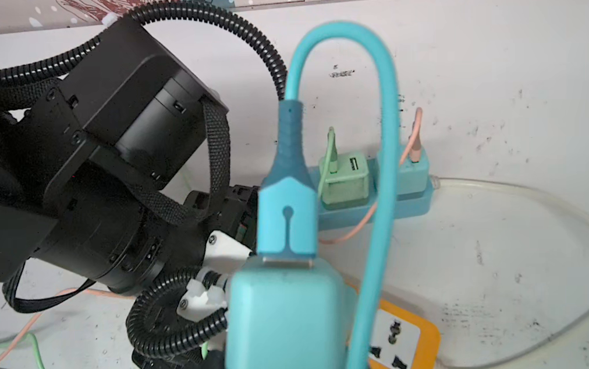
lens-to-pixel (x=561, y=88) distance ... 43.8 cm
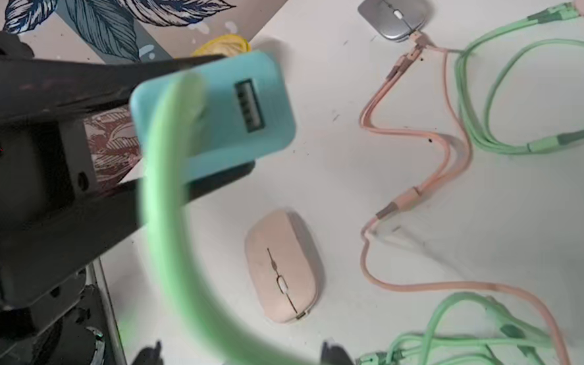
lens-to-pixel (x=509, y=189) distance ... 37.3 cm
